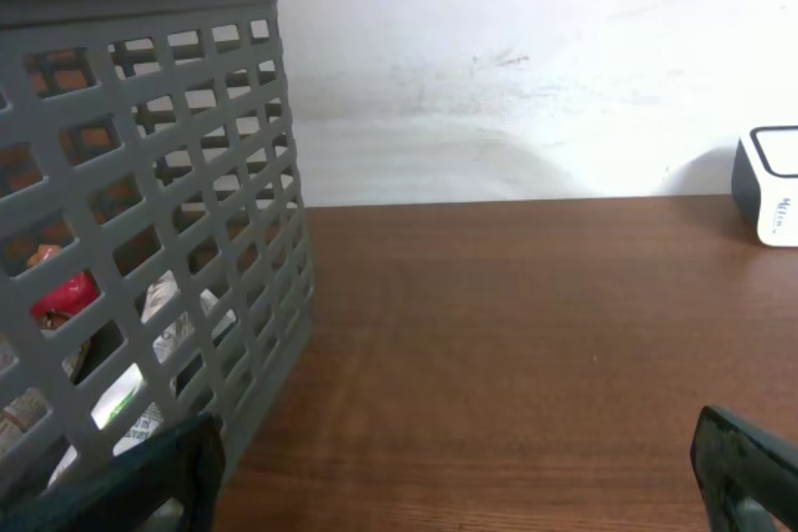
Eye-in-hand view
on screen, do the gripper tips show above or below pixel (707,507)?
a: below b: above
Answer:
b: above
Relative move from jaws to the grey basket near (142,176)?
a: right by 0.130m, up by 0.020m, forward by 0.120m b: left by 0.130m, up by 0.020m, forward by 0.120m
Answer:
b: left by 0.130m, up by 0.020m, forward by 0.120m
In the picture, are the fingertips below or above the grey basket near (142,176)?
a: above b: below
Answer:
b: below
